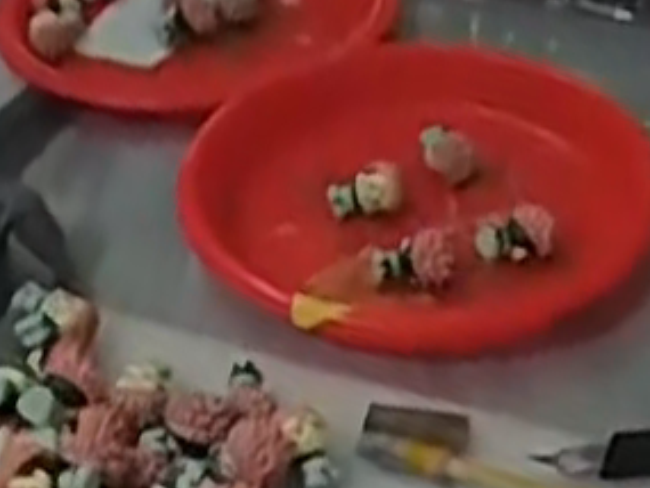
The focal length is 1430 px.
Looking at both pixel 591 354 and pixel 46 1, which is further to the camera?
pixel 46 1

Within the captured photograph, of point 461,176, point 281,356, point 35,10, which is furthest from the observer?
point 35,10

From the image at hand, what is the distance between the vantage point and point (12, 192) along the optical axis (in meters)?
0.511

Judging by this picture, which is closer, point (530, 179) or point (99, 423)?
point (99, 423)

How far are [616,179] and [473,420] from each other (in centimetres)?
14.9

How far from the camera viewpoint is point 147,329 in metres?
0.516

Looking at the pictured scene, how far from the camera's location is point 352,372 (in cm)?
48.8

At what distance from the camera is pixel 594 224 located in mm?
572

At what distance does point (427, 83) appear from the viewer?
59.8 cm

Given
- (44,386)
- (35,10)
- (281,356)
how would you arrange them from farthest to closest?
(35,10), (281,356), (44,386)

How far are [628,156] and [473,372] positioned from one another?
131mm

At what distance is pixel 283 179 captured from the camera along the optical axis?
555 mm

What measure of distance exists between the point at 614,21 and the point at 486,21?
2.50 inches

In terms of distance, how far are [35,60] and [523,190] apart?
0.222 metres

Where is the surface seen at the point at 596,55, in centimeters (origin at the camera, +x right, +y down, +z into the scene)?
(13.3, -9.2, 69.0)

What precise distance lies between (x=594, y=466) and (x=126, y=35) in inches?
13.03

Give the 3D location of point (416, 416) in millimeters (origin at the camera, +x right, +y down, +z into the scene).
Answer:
(29, 55, 457)

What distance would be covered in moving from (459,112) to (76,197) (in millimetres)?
160

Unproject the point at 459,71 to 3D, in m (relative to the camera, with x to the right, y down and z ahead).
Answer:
(0.056, -0.072, 0.596)

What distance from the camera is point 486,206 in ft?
1.842

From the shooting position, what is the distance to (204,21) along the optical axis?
0.665 metres

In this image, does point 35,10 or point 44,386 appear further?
point 35,10

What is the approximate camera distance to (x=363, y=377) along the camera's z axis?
0.485m
